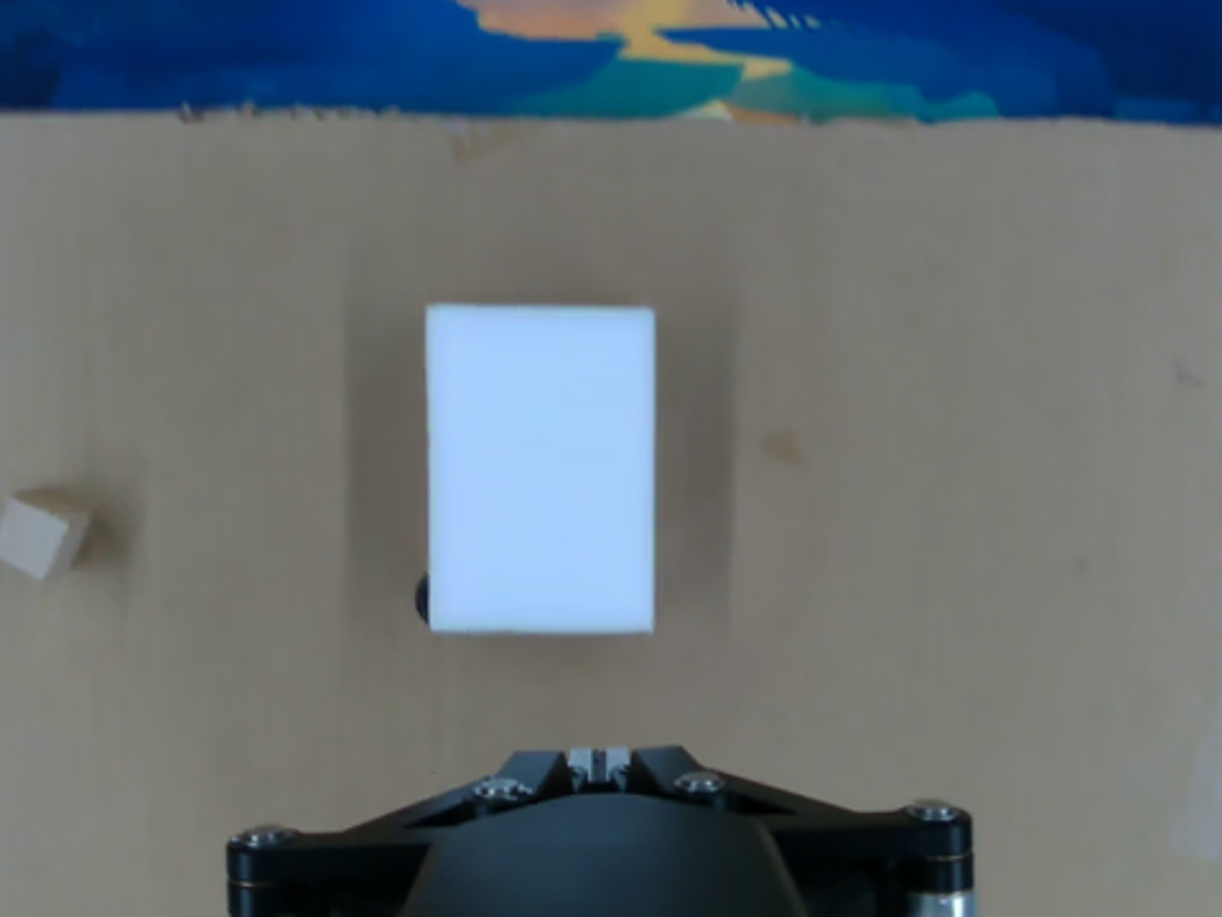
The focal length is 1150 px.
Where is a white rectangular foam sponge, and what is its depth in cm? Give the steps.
Position in the image: (538, 368)
Edge pixels: (540, 306), (540, 632)
Apparent span = 632 − 306 = 326 px
Real span ≈ 9.9 cm
Depth = focal length × real span / apparent span = 1150 × 9.9 / 326 = 34.9 cm
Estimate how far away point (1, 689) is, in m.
0.38
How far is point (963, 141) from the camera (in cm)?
38.0
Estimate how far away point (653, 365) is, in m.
0.35
